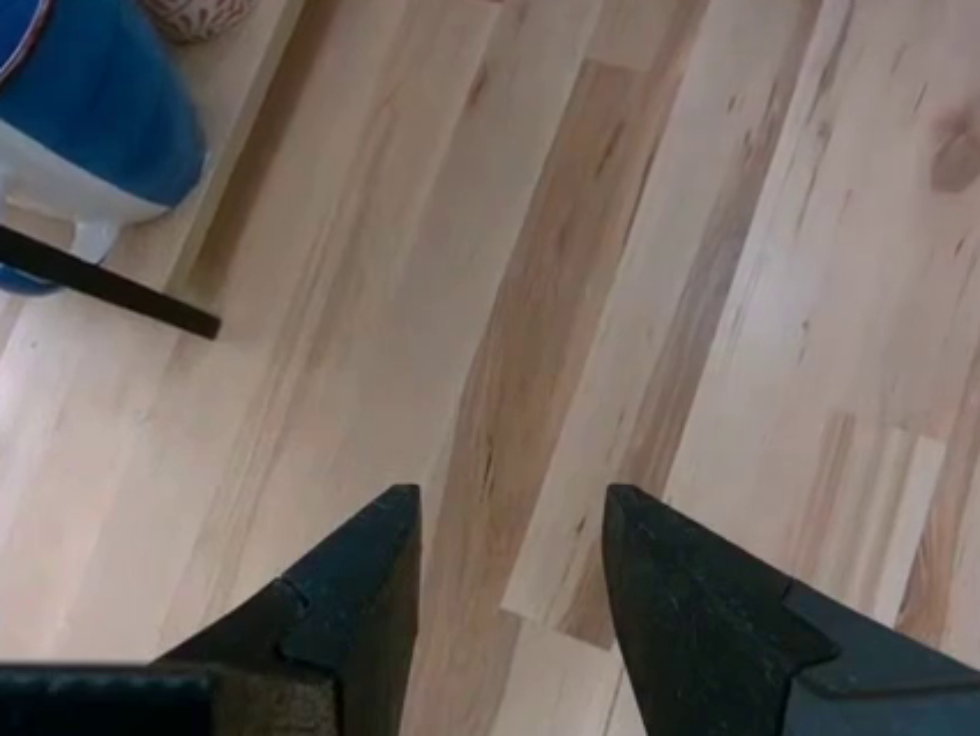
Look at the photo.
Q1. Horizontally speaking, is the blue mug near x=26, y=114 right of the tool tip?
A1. No

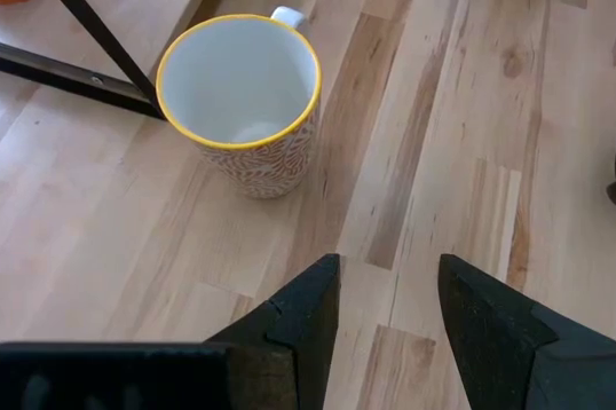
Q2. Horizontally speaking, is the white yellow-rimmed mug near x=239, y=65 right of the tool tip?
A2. No

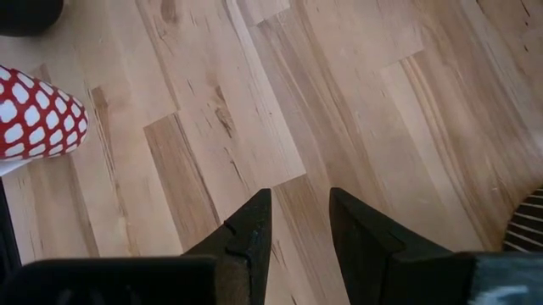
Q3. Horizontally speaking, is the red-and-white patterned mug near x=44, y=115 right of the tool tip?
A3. No

